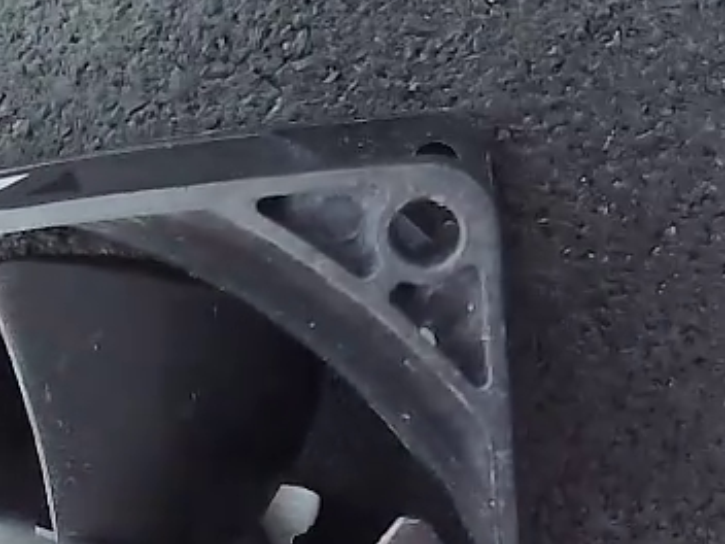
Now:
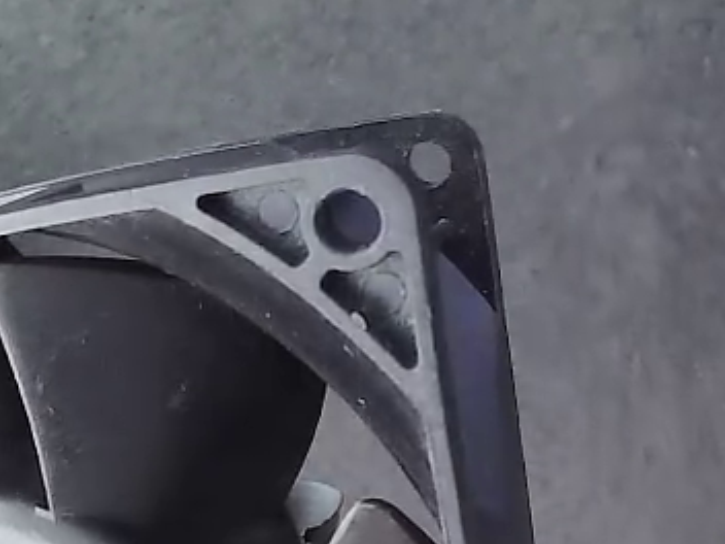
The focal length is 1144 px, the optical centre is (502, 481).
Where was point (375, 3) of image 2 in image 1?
out of view
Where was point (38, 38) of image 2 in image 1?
out of view
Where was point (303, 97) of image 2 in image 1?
out of view
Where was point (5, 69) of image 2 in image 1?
out of view
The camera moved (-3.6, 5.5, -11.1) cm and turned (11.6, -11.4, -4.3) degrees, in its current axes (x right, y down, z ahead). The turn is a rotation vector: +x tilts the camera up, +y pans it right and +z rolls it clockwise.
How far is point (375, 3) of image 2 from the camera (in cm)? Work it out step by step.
Match in image 1: out of view, so can't triangulate
Depth by eye ~ 22.1 cm
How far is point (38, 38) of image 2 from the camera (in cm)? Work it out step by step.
Match in image 1: out of view, so can't triangulate
Depth by eye ~ 23.5 cm
